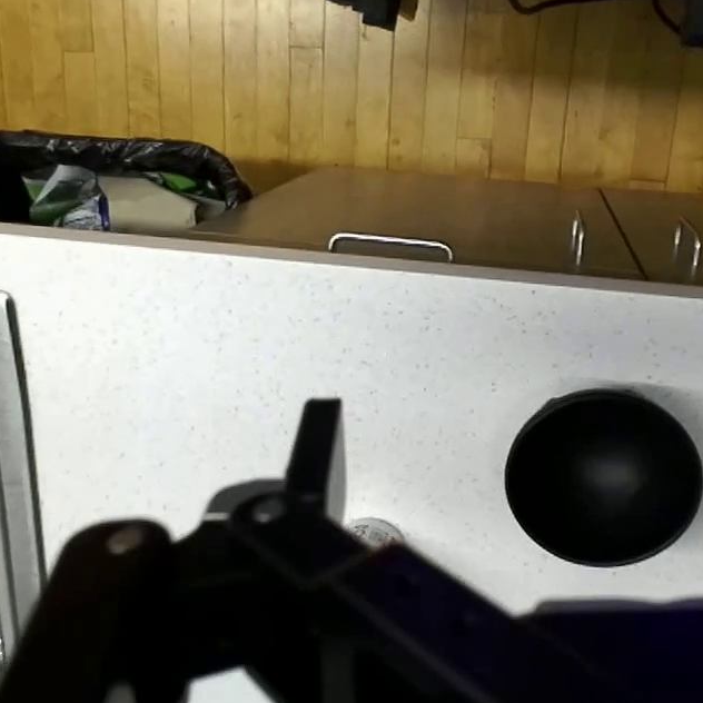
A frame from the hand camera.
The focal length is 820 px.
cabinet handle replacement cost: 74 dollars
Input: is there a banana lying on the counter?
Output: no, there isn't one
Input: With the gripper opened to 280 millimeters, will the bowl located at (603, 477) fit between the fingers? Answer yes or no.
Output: yes
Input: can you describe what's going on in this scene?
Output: a dark gripper reaches in from the bottom over a white speckled countertop, with a round black bowl off to the right and a small round item partly hidden behind the gripper. past the counter's edge there are cabinet fronts with metal handles and a bin with a black liner. the floor beyond is made of light wooden boards.
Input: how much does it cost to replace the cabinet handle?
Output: 74 dollars
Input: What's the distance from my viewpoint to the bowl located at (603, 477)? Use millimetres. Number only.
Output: 550
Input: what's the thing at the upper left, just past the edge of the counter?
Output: a trash bin with a black liner
